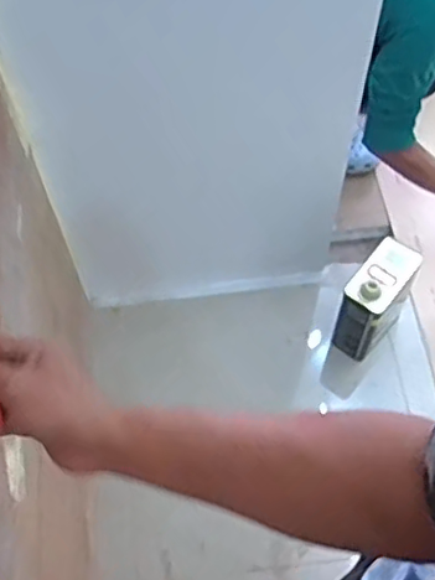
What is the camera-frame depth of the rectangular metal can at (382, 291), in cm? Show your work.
Edges: (404, 245), (342, 352)
Real size across the view ≈ 26.2 cm
Size in pixels = √((404 - 342)² + (352 - 245)²) = 124 px
Focal length ≈ 710 px
Distance = focal length · real size / size in pixels = 710 · 26.2 / 124 = 150.0 cm
